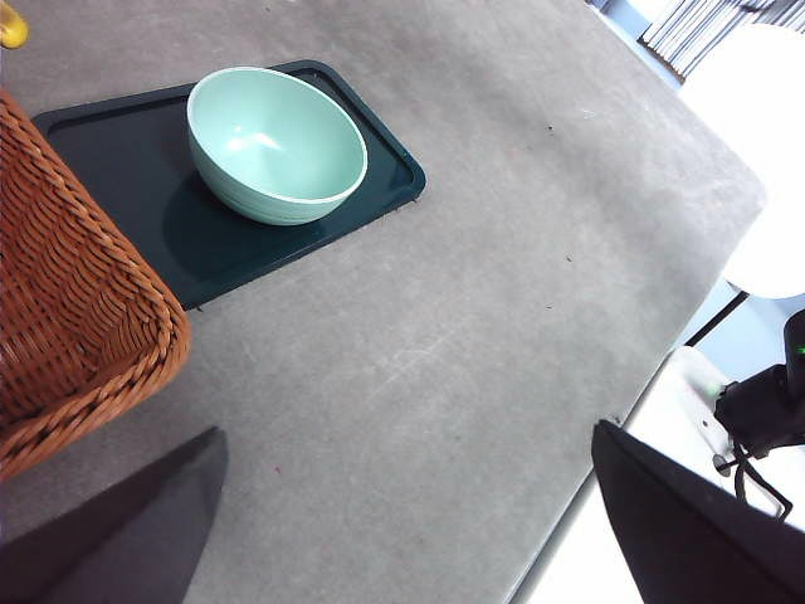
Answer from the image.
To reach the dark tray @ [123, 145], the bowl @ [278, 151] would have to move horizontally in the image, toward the left.
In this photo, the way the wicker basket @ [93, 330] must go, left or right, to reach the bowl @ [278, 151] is right.
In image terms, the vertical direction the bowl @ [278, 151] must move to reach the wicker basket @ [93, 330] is down.
